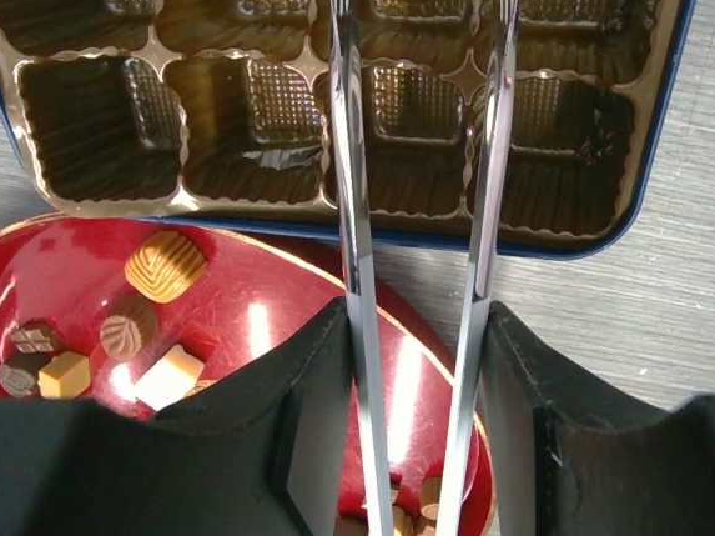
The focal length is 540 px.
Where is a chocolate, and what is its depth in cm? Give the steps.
Pixel: (130, 326)
Edge pixels: (108, 316), (151, 341)
Apparent size = sqrt((151 - 108)**2 + (341 - 316)**2) = 50 px
True size ~ 2.3 cm
Distance from the camera = focal length * true size / apparent size = 540 * 2.3 / 50 = 24.8 cm
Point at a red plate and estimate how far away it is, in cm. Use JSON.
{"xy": [41, 272], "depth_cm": 26.7}
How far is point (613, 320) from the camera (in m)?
0.233
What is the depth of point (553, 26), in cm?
16.7
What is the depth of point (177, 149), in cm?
20.3
